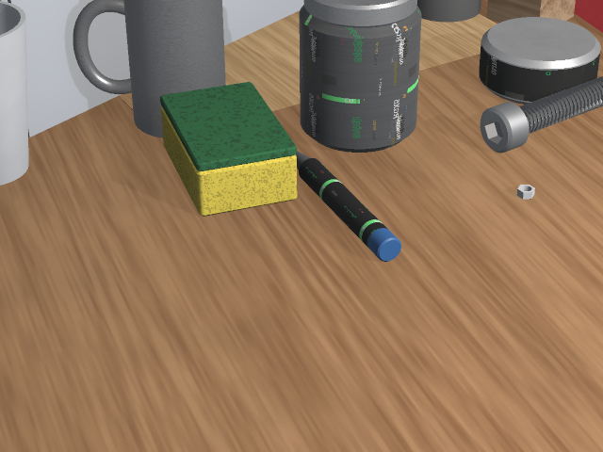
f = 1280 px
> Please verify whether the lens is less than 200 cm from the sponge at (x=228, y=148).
Yes
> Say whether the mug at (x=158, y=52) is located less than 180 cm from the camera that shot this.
Yes
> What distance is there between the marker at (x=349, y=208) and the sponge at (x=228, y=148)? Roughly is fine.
About 8 cm, straight-line.
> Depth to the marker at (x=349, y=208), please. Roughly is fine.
I'd estimate 77 cm.
